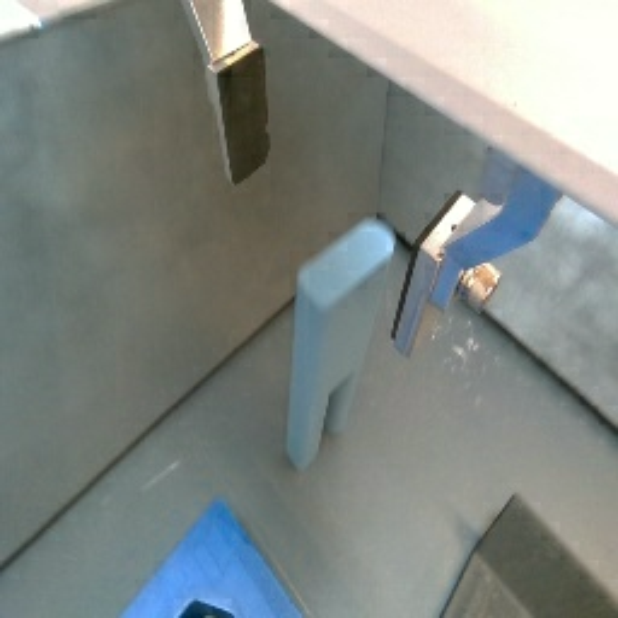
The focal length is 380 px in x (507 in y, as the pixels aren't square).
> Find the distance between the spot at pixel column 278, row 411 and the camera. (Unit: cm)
30.3 centimeters
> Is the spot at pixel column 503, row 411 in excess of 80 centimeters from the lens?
nope
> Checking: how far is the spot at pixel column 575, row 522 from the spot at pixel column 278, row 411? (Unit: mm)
231 millimeters
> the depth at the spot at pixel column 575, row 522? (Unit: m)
0.277 meters
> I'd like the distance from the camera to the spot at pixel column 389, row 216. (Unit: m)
0.399 meters
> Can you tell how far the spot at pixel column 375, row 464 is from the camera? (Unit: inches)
11.3 inches
